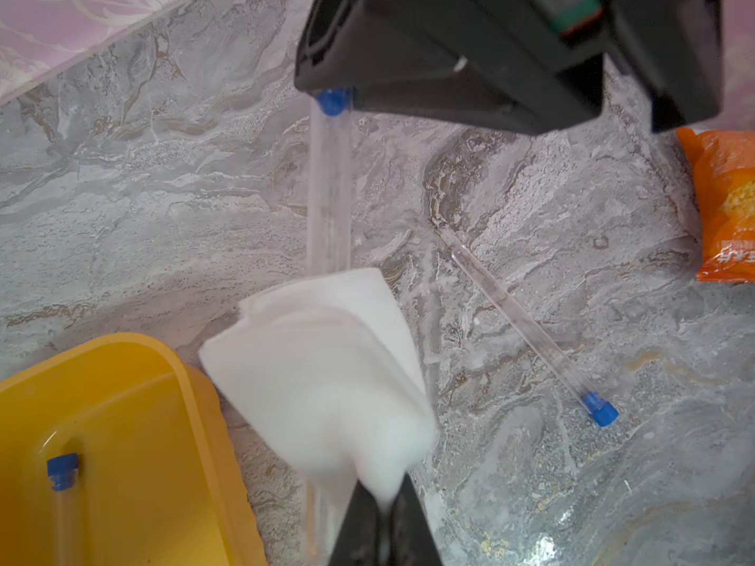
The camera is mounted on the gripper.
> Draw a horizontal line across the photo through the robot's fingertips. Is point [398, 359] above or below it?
Point [398, 359] appears above the robot's fingertips in the photo.
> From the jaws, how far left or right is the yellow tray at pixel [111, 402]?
20.2 cm left or so.
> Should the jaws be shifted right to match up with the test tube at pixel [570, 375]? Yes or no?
Yes.
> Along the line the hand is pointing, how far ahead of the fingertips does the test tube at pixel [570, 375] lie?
14.4 cm ahead.
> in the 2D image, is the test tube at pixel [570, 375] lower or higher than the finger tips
In the 2D image, the test tube at pixel [570, 375] appears higher than the finger tips.
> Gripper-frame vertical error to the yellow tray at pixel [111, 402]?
Move the gripper 10.2 cm down.
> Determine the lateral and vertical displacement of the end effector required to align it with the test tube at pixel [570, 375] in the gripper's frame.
The gripper should go 13.7 cm right and 8.4 cm down.
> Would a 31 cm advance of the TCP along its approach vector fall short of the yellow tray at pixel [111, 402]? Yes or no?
No.
